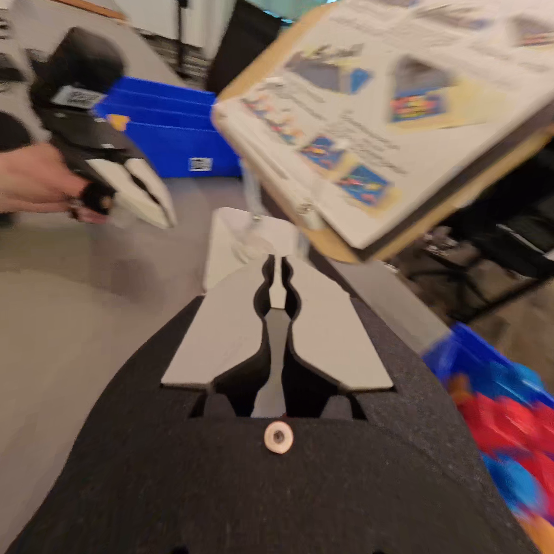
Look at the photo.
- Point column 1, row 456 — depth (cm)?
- Approximately 18.4 cm.
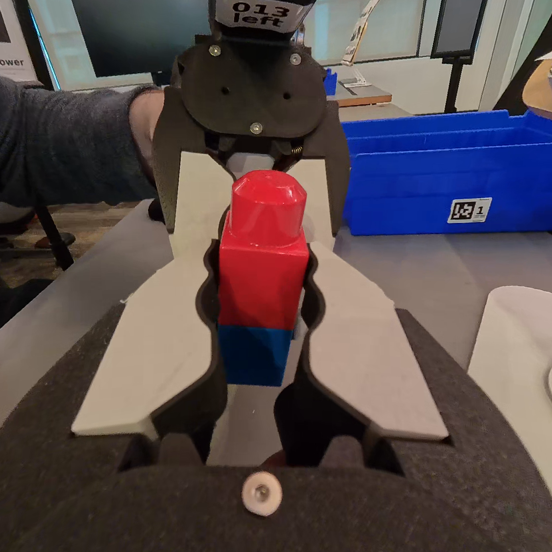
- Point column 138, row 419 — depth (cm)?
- Approximately 6.2 cm.
